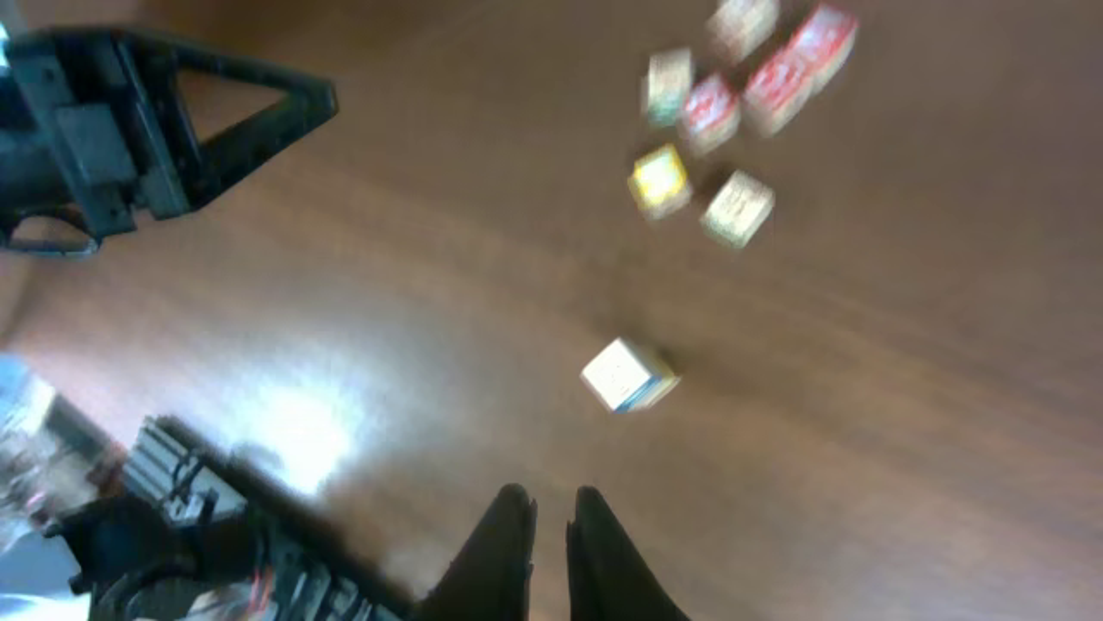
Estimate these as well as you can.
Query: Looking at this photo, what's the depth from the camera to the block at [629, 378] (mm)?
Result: 378 millimeters
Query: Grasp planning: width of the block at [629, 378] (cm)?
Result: 4.9 centimeters
